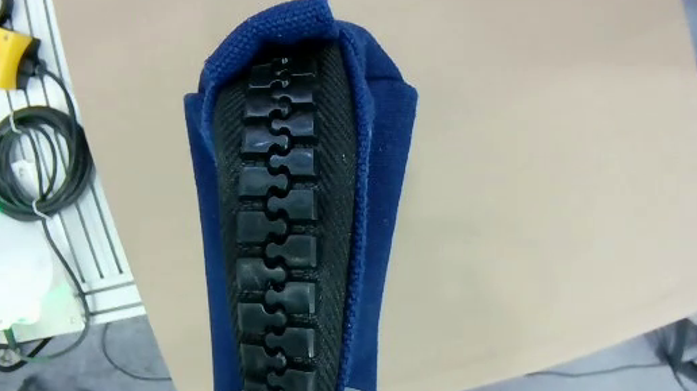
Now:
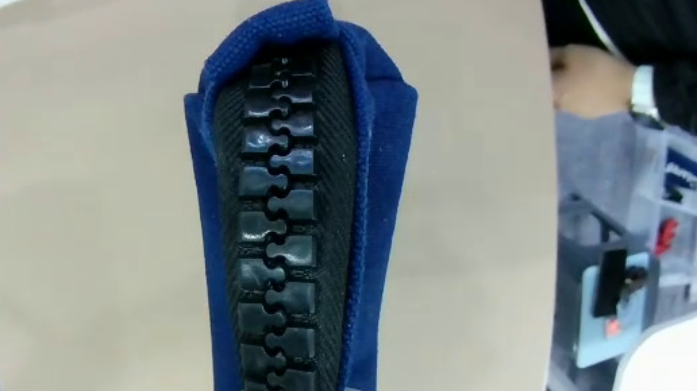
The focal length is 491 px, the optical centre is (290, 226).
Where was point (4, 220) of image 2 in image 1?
[171, 136]
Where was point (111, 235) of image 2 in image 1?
hidden
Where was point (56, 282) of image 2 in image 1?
hidden
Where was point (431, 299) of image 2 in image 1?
[619, 169]
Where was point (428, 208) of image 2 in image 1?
[604, 76]
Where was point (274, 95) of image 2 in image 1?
on the gripper
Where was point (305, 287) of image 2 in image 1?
moved
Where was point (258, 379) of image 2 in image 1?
on the gripper
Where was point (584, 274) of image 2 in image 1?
hidden
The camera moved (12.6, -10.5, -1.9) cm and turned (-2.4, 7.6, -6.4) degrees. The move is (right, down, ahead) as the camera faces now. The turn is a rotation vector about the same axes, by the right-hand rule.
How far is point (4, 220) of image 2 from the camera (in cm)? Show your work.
In image 1: (171, 136)
Lens distortion: too large to triangulate
Depth by eye: about 41.6 cm
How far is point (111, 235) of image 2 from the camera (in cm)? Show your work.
In image 1: hidden, so can't triangulate
Depth by eye: about 41.8 cm
